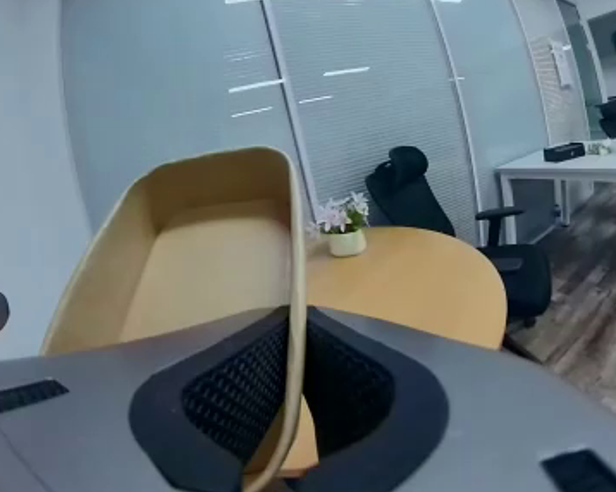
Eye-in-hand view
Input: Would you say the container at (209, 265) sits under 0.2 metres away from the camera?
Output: yes
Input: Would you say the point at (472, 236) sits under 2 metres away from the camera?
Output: yes
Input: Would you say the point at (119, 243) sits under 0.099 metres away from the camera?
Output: no
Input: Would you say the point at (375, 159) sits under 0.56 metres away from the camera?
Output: no
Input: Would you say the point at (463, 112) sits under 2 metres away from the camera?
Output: yes
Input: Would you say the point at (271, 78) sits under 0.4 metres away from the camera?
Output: no
